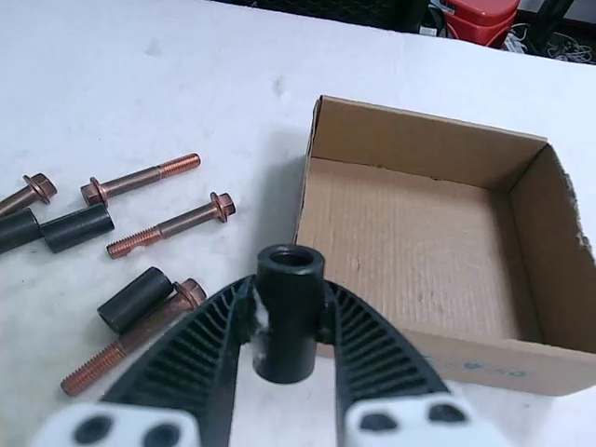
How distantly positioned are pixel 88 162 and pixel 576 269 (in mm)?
292

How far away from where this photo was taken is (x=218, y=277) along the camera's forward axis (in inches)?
9.20

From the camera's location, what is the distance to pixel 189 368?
92 millimetres

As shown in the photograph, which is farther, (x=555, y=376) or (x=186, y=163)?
(x=186, y=163)

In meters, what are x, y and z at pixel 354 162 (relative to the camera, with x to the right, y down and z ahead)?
(0.033, -0.042, 0.290)

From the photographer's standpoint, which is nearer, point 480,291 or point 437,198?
point 480,291

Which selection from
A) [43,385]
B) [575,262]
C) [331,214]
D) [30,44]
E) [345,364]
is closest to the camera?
[345,364]

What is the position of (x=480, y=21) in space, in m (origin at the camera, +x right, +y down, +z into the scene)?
(0.428, -0.500, 1.045)

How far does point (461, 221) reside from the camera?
0.274 metres

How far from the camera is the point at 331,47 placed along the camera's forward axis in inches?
14.78

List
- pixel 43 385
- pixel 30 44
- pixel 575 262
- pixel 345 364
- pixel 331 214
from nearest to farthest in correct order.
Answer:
pixel 345 364 < pixel 43 385 < pixel 575 262 < pixel 331 214 < pixel 30 44

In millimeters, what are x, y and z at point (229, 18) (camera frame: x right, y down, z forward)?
(-71, -187, 384)

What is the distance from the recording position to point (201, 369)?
9.2cm

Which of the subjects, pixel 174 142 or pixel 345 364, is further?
pixel 174 142

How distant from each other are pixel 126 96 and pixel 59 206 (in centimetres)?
10.4

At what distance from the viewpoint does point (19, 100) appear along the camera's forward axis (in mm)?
294

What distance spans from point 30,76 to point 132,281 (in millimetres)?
202

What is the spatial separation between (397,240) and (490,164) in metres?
0.084

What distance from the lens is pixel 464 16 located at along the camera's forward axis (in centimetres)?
105.3

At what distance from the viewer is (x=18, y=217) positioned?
22.3cm

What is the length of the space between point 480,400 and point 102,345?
0.617ft

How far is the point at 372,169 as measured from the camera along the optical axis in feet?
0.952

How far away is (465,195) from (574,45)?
162.6 cm
